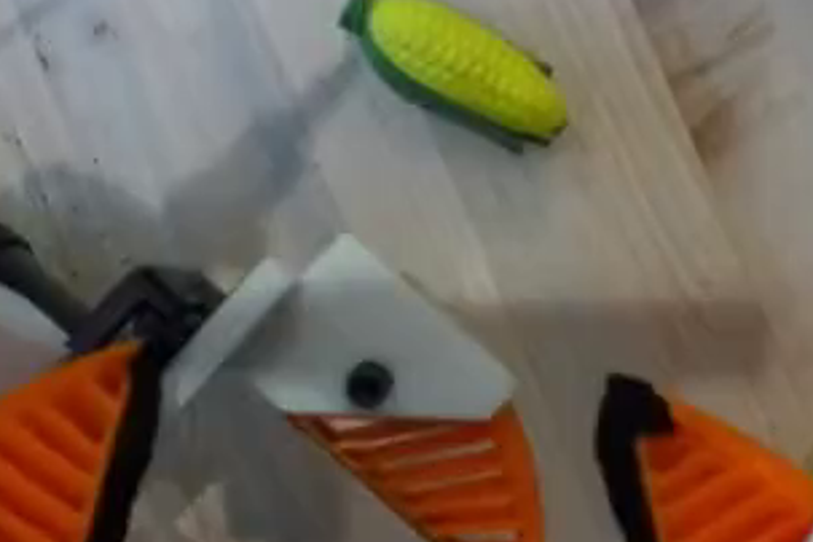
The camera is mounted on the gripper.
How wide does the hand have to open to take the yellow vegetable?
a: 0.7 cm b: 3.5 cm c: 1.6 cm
b

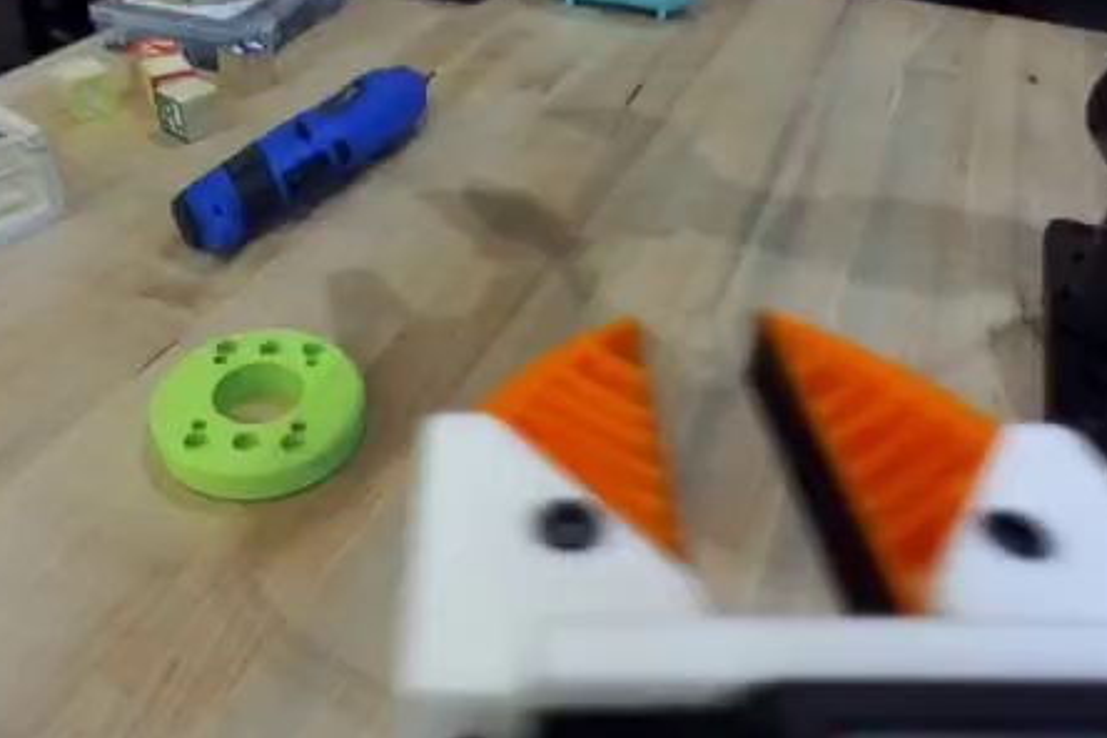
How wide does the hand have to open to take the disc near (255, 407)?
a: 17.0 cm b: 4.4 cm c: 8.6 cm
c

